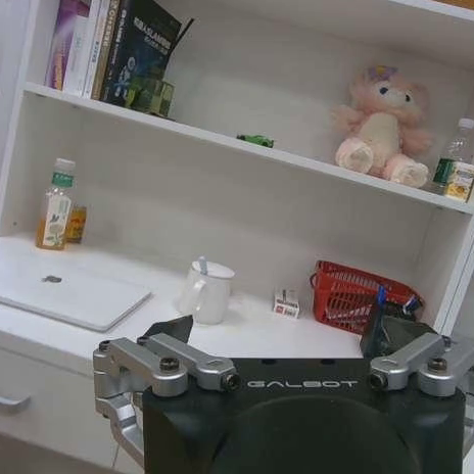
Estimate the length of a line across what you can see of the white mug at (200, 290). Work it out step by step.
Physical size: about 8.9 cm
Edges: (184, 284), (229, 301)
Apparent size = sqrt((229 - 184)^2 + (301 - 284)^2) = 48 px
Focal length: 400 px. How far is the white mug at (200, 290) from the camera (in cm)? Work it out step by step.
Distance from the camera = focal length * physical size / apparent size = 400 * 8.9 / 48 = 74.2 cm
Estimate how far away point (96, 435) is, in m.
0.54
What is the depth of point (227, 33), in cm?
101.1
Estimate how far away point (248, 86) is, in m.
1.02
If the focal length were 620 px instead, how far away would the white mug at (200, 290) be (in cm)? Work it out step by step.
Distance from the camera = focal length * physical size / apparent size = 620 * 8.9 / 48 = 115.0 cm
